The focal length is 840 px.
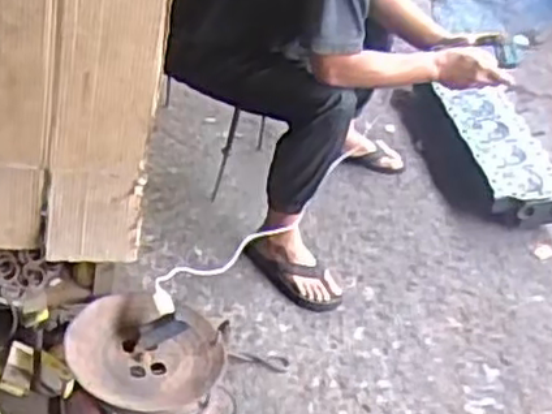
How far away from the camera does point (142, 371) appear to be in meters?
1.48

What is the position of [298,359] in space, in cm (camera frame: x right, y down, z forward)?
(4.2, 31.5, 176.8)

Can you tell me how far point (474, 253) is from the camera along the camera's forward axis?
2.12 metres

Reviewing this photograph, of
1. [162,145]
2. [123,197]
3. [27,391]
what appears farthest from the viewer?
[162,145]

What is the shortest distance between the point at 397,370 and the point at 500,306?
345 mm

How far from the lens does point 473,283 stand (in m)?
2.04

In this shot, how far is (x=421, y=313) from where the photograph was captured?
76.62 inches

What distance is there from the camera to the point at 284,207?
6.003ft

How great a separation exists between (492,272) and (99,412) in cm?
104.5

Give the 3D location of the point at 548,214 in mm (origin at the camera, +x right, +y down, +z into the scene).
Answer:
(652, 16, 2189)

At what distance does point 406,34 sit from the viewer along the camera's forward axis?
1.94 meters

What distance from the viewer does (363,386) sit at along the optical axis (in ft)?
5.77

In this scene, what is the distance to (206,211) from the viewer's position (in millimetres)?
2024

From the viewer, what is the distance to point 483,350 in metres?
1.90

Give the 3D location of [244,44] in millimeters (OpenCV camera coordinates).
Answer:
(-68, -333, 1726)

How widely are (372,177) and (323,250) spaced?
0.33 meters

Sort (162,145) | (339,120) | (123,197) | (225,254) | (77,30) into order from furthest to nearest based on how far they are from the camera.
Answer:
(162,145) > (225,254) > (339,120) > (123,197) > (77,30)

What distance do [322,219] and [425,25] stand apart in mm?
516

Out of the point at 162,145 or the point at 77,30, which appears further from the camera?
the point at 162,145

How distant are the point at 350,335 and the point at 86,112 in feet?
2.83

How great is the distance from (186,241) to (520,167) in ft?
2.94

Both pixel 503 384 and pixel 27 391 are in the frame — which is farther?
pixel 503 384

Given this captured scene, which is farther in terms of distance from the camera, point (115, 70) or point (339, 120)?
point (339, 120)
